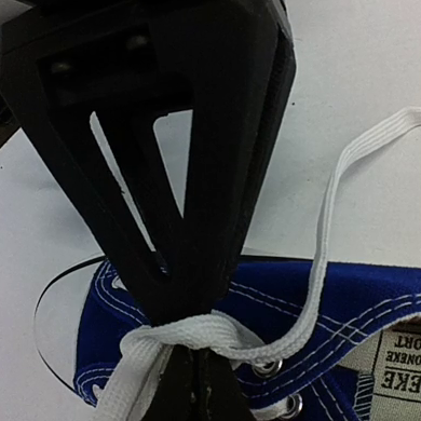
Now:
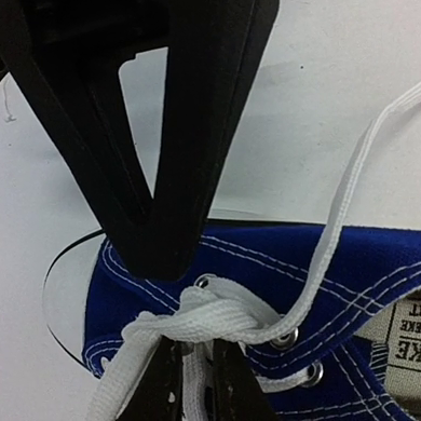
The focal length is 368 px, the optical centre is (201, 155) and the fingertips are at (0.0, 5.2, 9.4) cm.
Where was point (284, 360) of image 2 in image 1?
[266, 388]
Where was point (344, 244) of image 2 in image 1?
[332, 280]
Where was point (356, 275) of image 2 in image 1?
[342, 307]
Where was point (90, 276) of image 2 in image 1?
[82, 305]
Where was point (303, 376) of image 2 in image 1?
[283, 408]
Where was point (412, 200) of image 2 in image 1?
[399, 235]
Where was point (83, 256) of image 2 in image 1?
[76, 284]
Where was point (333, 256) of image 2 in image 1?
[320, 291]
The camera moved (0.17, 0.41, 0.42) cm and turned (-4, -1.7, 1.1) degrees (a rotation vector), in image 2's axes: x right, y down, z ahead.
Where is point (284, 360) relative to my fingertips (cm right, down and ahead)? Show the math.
Match in image 1: (266, 388)
Lens distortion: too large to triangulate
Depth by eye ≈ 7.8 cm
Right of the camera ≈ 2.0 cm
Down from the camera ≈ 5.0 cm
From the fingertips = (right, down, depth) − fingertips = (2.0, 5.0, 7.8) − (0.0, 5.2, 9.4) = (2.0, -0.2, -1.6) cm
Would closing now pinch that exact spot? yes
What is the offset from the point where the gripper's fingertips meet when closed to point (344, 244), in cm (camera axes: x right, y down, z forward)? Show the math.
Match in image 1: (332, 280)
Lens distortion: too large to triangulate
Depth by eye ≈ 8.8 cm
Right of the camera ≈ 3.7 cm
Down from the camera ≈ 2.3 cm
From the fingertips = (right, down, depth) − fingertips = (3.7, 2.3, 8.8) − (0.0, 5.2, 9.4) = (3.7, -2.9, -0.6) cm
Would closing now pinch that exact spot? no
